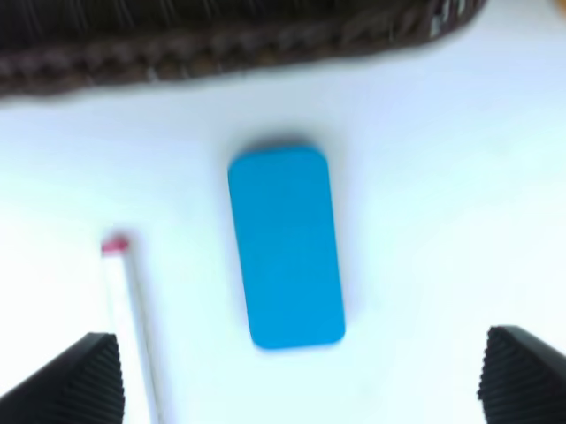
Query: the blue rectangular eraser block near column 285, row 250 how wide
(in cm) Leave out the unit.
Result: 4.8
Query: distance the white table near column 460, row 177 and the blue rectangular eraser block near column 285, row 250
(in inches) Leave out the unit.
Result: 3.8
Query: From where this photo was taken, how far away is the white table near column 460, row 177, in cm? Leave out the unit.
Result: 27.2
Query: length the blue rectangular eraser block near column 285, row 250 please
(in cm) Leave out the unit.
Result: 10.4
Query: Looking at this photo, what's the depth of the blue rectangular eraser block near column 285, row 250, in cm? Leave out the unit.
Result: 26.4
